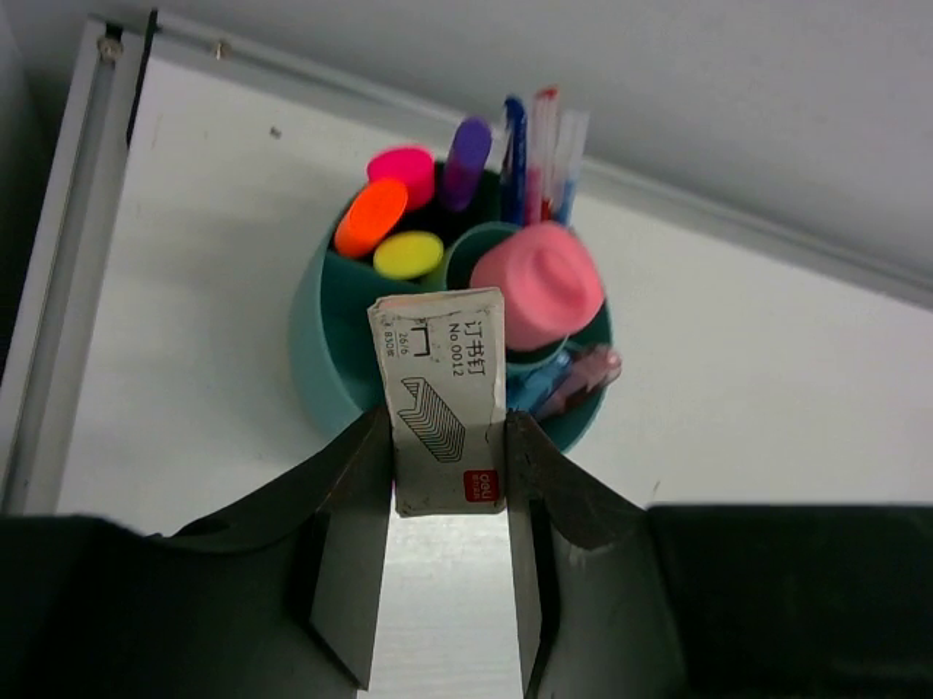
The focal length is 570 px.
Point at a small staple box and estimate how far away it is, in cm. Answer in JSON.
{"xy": [443, 393], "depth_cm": 13.1}
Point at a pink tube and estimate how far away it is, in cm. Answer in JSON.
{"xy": [535, 284], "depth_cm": 20.2}
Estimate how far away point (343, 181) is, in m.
0.344
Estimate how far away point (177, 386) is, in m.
0.276
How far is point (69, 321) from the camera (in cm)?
27.0
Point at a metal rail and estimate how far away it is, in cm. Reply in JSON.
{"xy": [59, 291], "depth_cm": 27.7}
